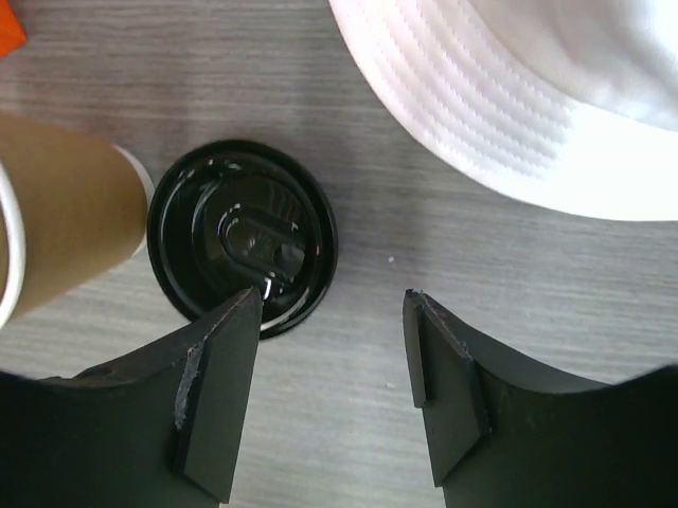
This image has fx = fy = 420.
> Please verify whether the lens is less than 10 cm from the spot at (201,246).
no
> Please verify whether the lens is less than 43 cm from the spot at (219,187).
yes
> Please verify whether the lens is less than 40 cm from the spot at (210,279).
yes
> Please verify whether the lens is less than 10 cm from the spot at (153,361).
yes
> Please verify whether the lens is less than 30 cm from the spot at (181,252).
yes
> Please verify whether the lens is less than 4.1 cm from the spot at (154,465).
no
